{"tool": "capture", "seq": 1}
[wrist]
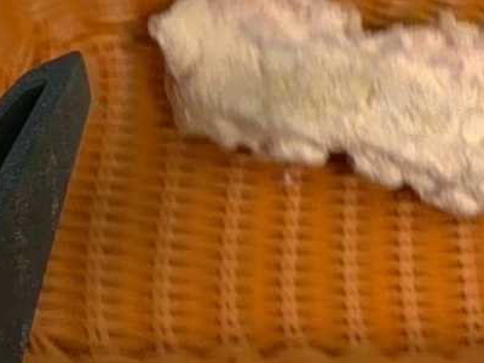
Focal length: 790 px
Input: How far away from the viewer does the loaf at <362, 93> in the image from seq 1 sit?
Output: 26.9 cm
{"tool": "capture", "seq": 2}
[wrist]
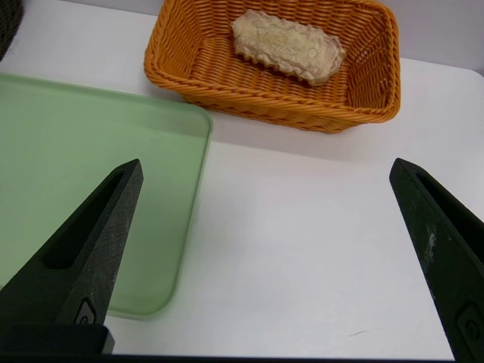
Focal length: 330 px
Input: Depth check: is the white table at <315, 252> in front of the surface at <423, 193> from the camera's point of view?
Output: no
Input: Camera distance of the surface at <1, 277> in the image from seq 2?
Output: 34.0 cm
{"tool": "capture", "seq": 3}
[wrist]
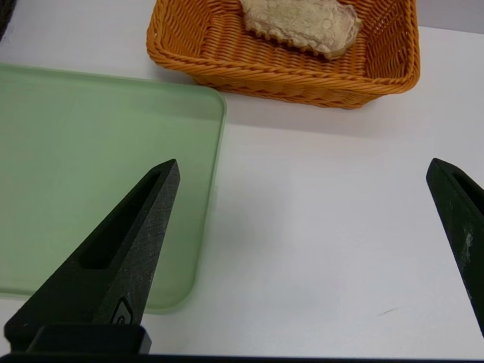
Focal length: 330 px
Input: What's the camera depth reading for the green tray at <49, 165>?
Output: 39.7 cm
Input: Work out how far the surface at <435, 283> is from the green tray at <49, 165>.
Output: 45.2 cm
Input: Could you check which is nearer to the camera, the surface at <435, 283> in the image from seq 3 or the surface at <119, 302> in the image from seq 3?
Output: the surface at <119, 302> in the image from seq 3
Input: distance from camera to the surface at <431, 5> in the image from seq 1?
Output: 30.6 cm
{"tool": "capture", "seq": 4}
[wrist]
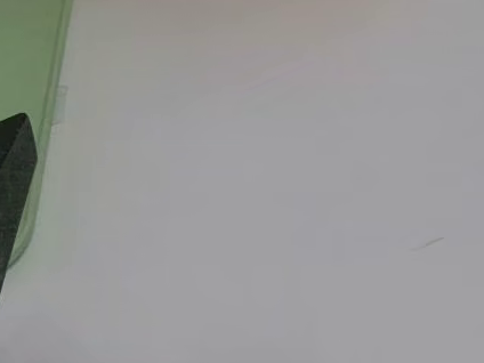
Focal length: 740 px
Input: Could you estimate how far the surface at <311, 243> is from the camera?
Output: 37.2 cm
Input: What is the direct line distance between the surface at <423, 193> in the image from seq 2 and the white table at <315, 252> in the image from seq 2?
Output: 29.4 cm
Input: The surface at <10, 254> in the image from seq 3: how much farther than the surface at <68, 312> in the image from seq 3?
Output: 29.4 cm
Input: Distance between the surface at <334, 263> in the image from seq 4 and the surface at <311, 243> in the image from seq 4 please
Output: 1.6 cm
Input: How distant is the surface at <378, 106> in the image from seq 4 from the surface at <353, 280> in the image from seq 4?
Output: 11.9 cm
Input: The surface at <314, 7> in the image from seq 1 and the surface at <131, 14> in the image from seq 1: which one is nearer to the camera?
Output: the surface at <314, 7> in the image from seq 1
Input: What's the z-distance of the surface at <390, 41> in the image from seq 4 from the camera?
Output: 46.7 cm
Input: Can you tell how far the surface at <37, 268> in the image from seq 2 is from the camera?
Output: 7.1 cm
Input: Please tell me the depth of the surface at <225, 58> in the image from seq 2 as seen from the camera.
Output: 47.6 cm
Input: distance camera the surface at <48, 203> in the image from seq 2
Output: 37.7 cm
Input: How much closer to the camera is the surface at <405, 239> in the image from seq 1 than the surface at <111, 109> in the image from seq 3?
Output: 11.6 cm
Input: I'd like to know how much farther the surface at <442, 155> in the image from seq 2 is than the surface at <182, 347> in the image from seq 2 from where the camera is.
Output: 12.2 cm
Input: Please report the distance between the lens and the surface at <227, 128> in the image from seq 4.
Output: 42.0 cm
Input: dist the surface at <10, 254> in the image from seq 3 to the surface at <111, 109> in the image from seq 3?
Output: 19.3 cm
